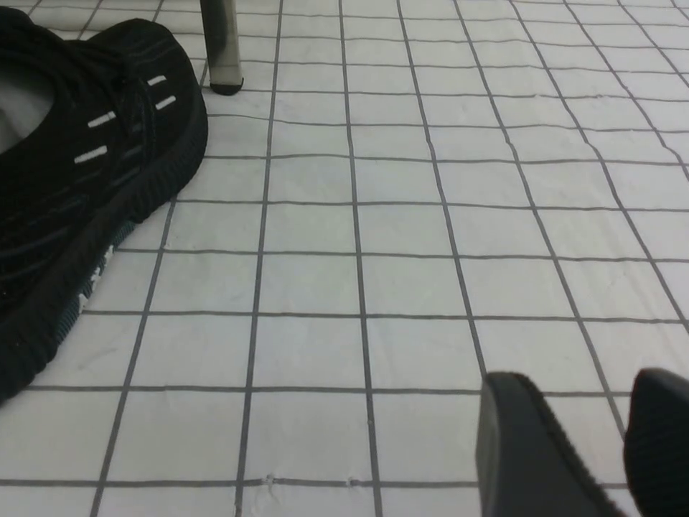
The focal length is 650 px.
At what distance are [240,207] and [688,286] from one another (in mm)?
253

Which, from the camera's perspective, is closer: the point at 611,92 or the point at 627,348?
the point at 627,348

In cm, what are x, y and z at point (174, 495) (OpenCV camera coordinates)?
(-6.8, 9.5, 25.8)

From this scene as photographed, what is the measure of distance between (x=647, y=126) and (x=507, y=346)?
247 mm

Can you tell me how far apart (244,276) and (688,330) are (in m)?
0.228

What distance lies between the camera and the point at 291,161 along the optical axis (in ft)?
1.402

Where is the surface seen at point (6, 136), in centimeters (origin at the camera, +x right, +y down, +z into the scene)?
(-18.1, -6.6, 34.5)

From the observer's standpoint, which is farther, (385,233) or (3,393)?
(385,233)

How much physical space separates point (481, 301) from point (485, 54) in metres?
0.282

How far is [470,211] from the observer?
1.298ft

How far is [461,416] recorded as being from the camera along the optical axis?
0.953 feet

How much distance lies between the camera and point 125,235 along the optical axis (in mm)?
358

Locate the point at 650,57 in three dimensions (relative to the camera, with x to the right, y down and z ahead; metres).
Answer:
(0.251, -0.165, 0.551)

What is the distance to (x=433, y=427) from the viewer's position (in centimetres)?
28.5

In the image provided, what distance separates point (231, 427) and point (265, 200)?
0.159 m

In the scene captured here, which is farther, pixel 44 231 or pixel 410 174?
pixel 410 174

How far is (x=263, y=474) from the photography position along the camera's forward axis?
0.266 metres

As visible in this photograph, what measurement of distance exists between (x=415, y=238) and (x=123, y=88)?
0.183 metres

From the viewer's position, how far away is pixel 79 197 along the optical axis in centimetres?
31.7

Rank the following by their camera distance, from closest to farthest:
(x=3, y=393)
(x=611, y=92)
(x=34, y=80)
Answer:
(x=3, y=393) → (x=34, y=80) → (x=611, y=92)

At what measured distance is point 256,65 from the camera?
52.3cm

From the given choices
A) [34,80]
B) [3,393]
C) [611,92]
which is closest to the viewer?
[3,393]

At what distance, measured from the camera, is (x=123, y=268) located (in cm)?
35.0
